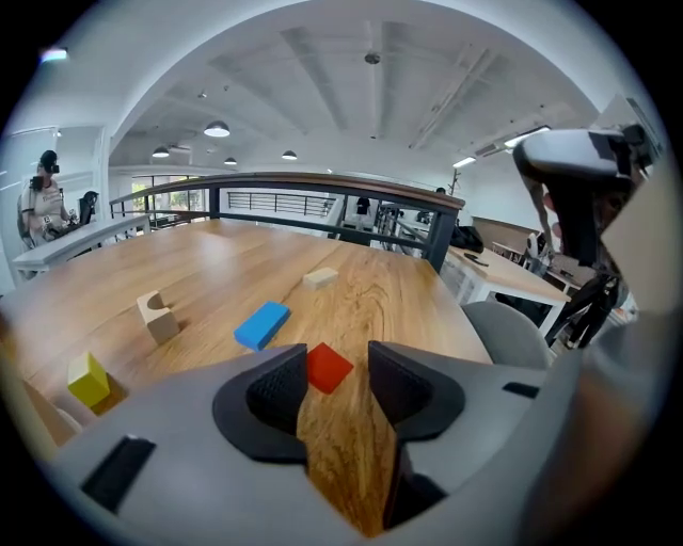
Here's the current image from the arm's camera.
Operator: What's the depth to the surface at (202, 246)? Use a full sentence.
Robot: The depth of the surface at (202, 246) is 34.1 centimetres.
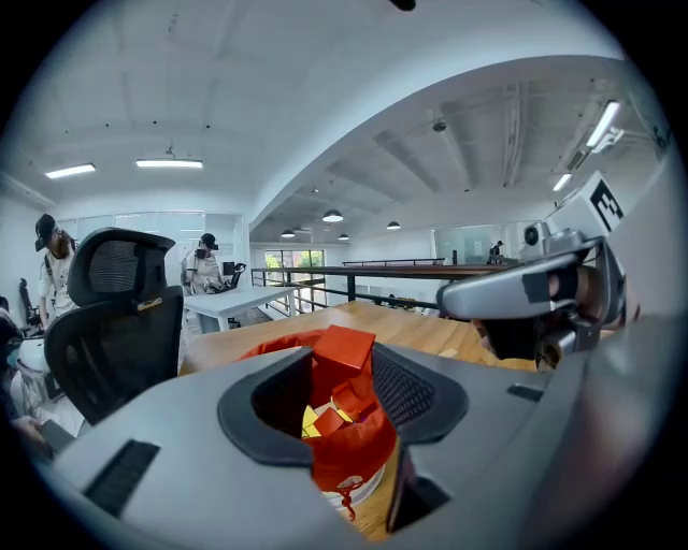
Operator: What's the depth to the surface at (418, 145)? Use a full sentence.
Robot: The depth of the surface at (418, 145) is 284.9 centimetres.
